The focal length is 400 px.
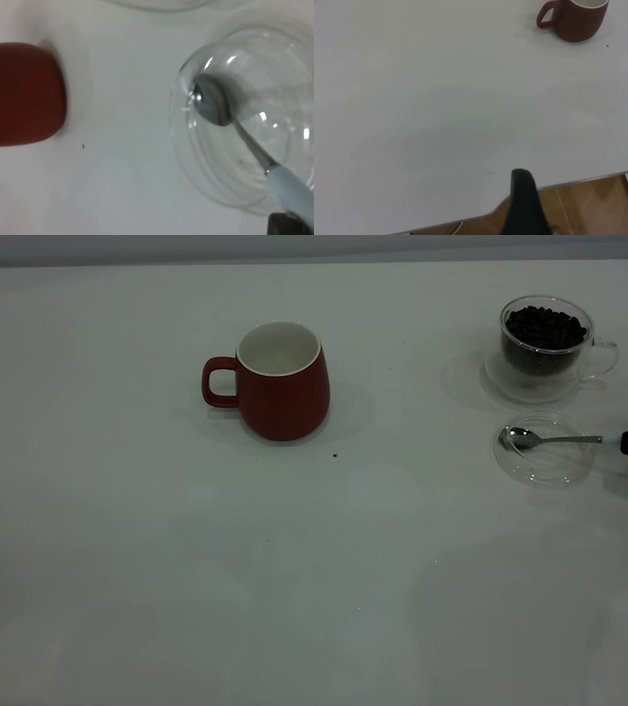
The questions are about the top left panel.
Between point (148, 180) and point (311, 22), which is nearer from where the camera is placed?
point (311, 22)

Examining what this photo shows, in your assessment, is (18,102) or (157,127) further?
(18,102)

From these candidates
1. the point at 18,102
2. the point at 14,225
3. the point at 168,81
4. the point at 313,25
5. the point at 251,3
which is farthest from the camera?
the point at 14,225

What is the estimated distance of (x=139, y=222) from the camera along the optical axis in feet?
0.957

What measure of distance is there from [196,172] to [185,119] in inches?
1.26

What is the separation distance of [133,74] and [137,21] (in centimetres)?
3.5

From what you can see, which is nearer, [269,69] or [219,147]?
[269,69]

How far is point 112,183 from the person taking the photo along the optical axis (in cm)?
31.7

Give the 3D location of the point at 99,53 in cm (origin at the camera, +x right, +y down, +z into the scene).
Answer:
(-4.3, -4.8, 30.2)

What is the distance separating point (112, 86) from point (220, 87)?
0.111 meters

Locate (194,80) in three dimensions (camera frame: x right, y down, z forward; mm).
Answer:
(21, -21, 223)

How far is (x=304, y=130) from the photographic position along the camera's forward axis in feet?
0.566

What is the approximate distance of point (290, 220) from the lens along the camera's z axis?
0.375 feet

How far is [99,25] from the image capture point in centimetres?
29.7

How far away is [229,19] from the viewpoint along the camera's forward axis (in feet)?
0.647

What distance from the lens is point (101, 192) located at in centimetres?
33.4

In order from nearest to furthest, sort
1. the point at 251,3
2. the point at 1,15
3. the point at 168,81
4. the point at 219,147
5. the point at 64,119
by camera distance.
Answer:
1. the point at 251,3
2. the point at 219,147
3. the point at 168,81
4. the point at 64,119
5. the point at 1,15

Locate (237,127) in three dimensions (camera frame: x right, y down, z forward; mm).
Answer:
(40, 5, 198)

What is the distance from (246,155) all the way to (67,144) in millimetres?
217

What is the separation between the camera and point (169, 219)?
26.1cm

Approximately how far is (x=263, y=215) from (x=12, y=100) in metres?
0.223

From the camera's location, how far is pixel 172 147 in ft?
0.811
